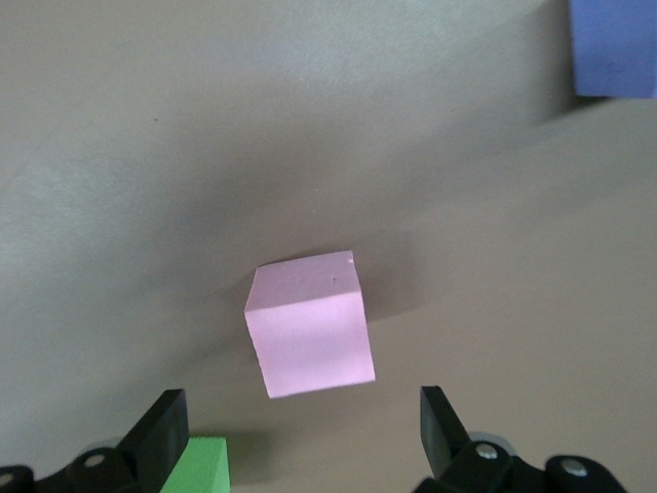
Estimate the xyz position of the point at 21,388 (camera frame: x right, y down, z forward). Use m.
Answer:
(-0.230, 0.104, 0.292)

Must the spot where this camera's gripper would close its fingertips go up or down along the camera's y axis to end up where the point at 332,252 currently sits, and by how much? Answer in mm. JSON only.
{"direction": "up", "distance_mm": 57}

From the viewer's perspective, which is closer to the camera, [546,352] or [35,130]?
[35,130]

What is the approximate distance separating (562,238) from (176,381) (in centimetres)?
29.0

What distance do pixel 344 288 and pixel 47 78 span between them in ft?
0.643

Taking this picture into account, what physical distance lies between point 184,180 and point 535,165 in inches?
8.37

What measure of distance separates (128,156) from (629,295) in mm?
344

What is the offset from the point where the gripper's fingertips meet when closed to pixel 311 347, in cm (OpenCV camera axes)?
(0.1, -0.9, 4.1)

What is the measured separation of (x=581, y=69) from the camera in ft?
0.687

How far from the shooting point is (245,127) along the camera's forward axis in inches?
8.92

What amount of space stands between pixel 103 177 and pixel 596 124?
0.966 feet

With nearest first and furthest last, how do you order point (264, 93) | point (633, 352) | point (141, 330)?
point (264, 93) → point (141, 330) → point (633, 352)

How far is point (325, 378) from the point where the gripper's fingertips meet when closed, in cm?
4.9

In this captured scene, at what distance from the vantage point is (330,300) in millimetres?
197

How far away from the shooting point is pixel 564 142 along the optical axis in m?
0.236

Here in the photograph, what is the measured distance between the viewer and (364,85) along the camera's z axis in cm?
22.0

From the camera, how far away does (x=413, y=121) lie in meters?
0.229

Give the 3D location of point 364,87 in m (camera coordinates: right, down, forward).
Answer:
(0.019, -0.089, 0.221)

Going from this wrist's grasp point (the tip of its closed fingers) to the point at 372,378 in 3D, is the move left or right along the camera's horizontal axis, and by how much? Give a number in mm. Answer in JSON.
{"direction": "right", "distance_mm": 33}

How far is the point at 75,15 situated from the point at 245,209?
13.1 cm

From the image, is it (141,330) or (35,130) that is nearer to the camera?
(35,130)

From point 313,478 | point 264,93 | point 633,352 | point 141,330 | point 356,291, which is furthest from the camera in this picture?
point 313,478

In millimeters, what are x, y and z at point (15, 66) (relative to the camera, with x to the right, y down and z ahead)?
(-168, -97, 211)

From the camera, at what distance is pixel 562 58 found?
0.217m

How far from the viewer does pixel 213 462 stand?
302 millimetres

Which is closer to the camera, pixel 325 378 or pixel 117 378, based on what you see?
pixel 325 378

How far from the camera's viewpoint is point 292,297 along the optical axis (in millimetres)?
204
